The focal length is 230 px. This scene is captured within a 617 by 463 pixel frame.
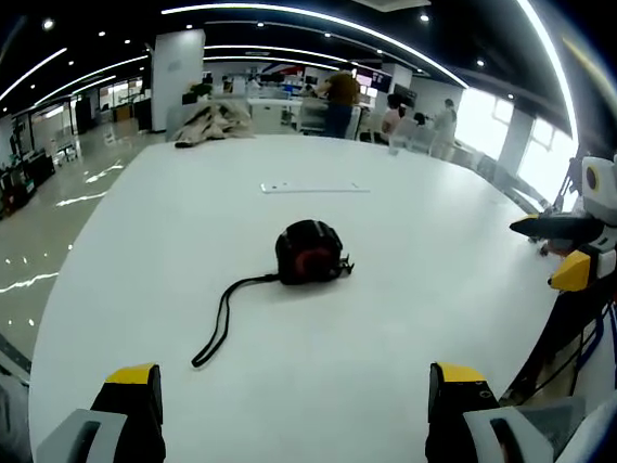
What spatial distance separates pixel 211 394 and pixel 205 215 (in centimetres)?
33.1

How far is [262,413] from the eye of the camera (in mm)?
172

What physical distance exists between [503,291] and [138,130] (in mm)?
6078

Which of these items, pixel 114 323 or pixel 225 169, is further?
pixel 225 169

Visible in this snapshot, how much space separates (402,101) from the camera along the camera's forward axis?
3.043 m

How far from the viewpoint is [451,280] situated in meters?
0.377

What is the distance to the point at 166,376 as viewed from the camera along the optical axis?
17.8 cm

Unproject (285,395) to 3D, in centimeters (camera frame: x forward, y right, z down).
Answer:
(19.2, -2.3, 16.6)

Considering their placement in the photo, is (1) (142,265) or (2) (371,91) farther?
(2) (371,91)

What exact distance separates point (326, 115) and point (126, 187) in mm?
2838

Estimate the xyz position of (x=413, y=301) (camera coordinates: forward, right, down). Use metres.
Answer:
(0.321, 0.165, 0.106)

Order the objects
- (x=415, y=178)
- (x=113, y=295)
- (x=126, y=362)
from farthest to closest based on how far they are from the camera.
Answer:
(x=415, y=178) > (x=113, y=295) > (x=126, y=362)

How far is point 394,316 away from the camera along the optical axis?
0.966 feet

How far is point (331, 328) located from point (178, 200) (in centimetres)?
42.1

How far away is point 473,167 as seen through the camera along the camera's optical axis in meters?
3.965

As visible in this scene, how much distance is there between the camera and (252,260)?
0.344 metres

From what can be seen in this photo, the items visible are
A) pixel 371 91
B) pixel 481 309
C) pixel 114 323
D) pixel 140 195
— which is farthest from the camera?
pixel 371 91

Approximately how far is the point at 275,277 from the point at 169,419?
9.23 inches

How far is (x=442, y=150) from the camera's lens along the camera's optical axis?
3.542m

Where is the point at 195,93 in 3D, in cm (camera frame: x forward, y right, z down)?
(277.7, -169.1, -215.9)

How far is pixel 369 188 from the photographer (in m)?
0.650

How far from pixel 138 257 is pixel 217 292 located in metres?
0.166

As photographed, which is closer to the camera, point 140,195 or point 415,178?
point 140,195
